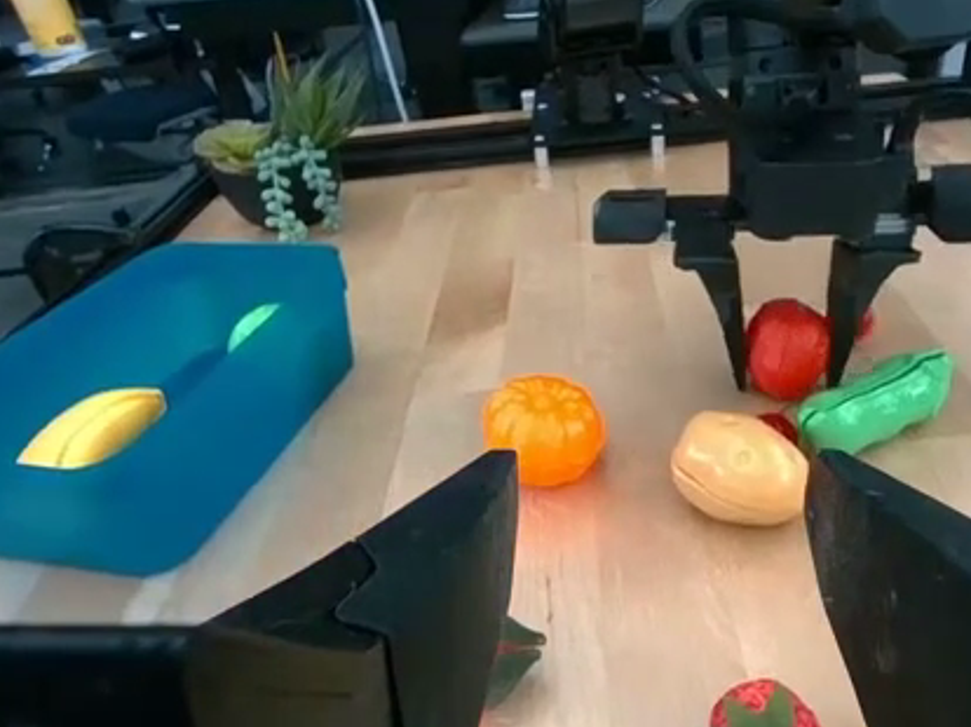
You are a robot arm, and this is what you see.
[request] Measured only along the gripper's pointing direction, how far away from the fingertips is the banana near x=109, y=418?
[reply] The forward offset of the banana near x=109, y=418 from the gripper's fingertips along the tool axis is 21.6 cm.
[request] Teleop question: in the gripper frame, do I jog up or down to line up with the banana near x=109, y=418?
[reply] To aim directly at the banana near x=109, y=418, the end effector must shift, in its own frame, down.
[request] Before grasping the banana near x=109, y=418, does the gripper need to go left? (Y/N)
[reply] Y.
